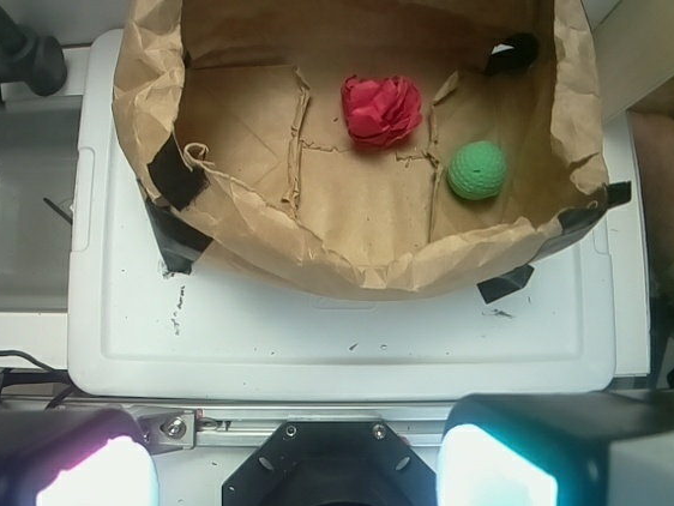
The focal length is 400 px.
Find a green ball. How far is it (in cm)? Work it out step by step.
Location: (477, 164)
Edges: (449, 170), (506, 170)
Apparent span = 506 - 449 = 57 px
Actual span ≈ 3.7 cm
Depth = focal length × actual span / apparent span = 400 × 3.7 / 57 = 26.0 cm
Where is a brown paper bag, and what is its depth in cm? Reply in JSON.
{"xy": [235, 143], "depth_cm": 29.3}
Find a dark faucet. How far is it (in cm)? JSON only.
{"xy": [19, 56], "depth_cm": 28.1}
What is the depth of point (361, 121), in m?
0.262
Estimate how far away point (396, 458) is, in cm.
25.5
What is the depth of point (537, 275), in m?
0.280
